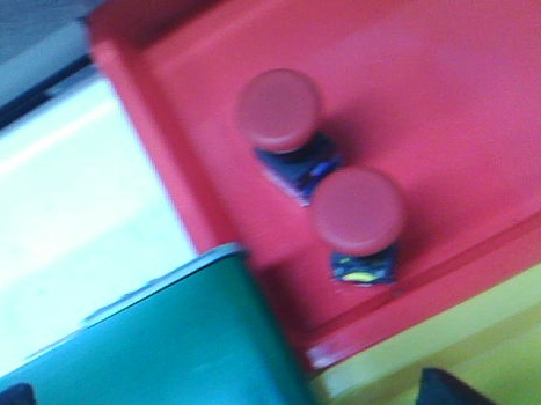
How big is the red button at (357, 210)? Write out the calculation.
True span ≈ 3.5 cm
Endpoints: (315, 225), (401, 196)
Apparent span = √((401 − 315)² + (225 − 196)²) = 91 px
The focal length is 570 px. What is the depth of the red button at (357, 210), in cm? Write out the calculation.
Distance = focal length × true span / apparent span = 570 × 3.5 / 91 = 21.9 cm
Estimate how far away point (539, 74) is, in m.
0.295
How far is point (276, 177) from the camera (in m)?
0.304
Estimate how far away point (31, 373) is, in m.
0.255
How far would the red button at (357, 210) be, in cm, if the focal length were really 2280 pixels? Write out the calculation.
Distance = focal length × true span / apparent span = 2280 × 3.5 / 91 = 87.7 cm
